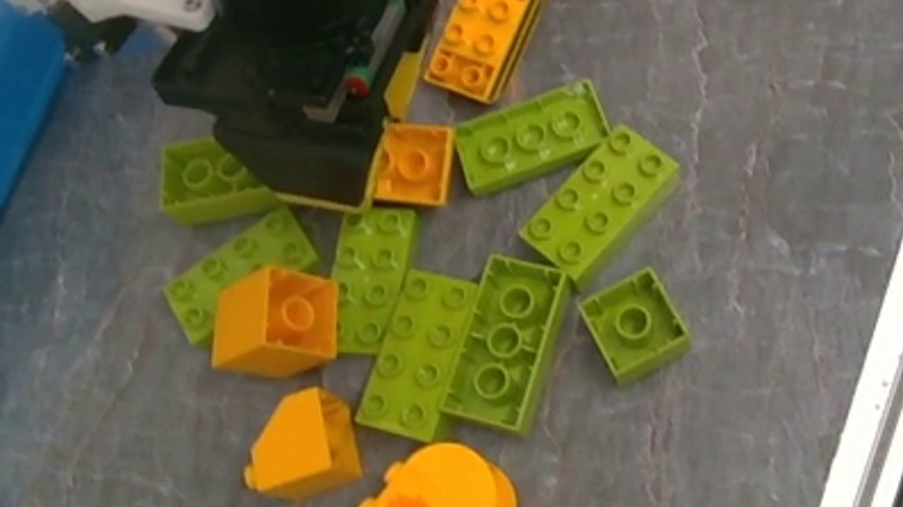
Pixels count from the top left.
Would sliding the green lego at pixel (624, 185) a little leftward in the image bring it nearer to the small green brick at pixel (276, 242)? Answer: yes
If I drag the green lego at pixel (624, 185) straight toward the small green brick at pixel (276, 242), which way does it move in the image, right or left? Answer: left
